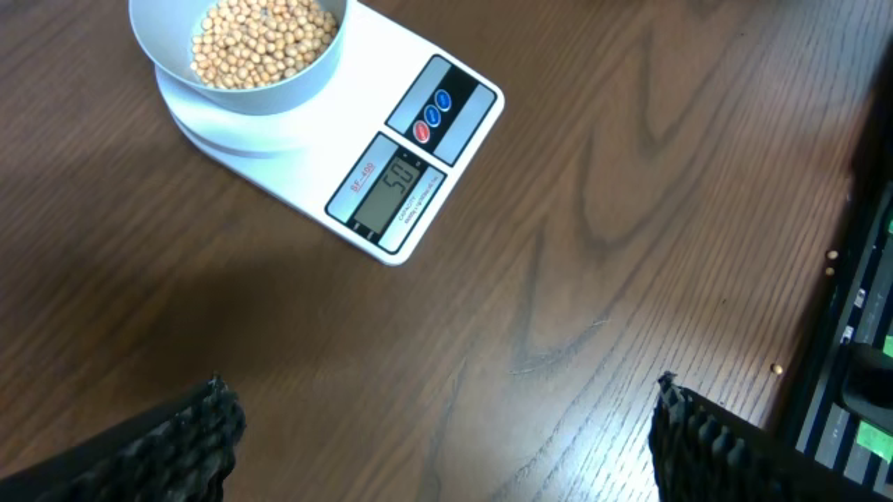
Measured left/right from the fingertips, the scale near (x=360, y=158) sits 5.9 centimeters to the left.
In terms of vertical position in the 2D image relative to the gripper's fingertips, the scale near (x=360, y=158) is further up.
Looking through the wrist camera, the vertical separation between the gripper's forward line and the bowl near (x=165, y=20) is 7.8 centimeters up.
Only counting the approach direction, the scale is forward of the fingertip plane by 22.7 centimeters.
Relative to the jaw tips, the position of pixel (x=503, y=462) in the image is lower.
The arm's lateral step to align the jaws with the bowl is 16.6 centimeters to the left.
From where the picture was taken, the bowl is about 26.2 centimeters away.
